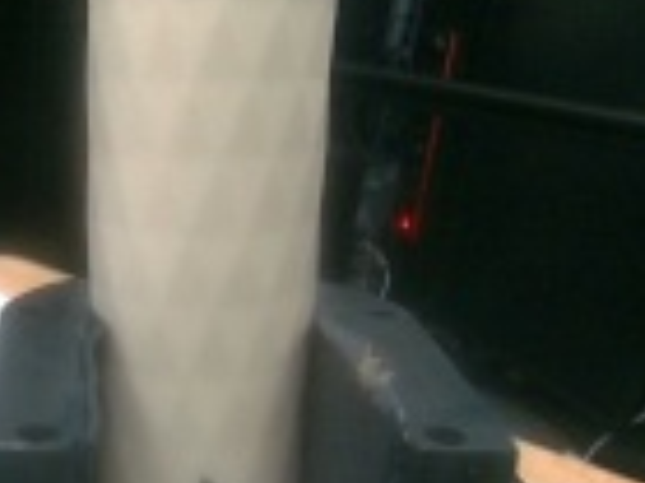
Prompt: Could you estimate how far the handle at (211, 248) is from the camera? Measure in inches. Roughly is fine. Just the number.
Response: 4

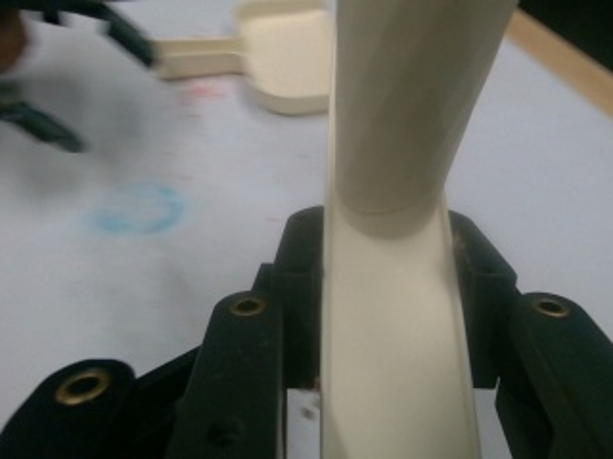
Prompt: Could you estimate how far point (271, 320) is from the camera? Measure in inches. Roughly is fine. Just the number.
Response: 3

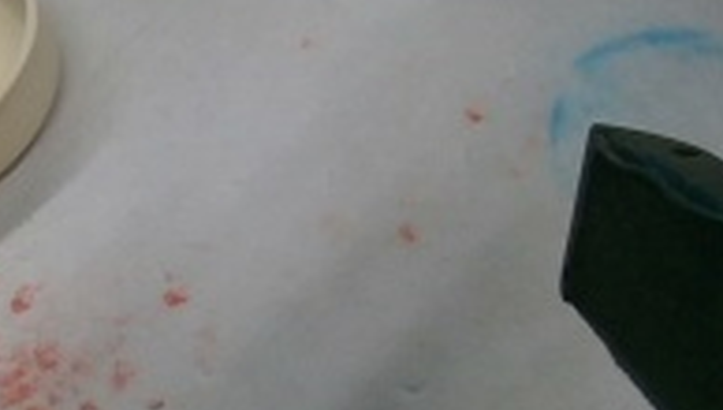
Prompt: Could you estimate how far point (255, 378) is from the camera? Measure in inches. Roughly is fine. Just the number.
Response: 6

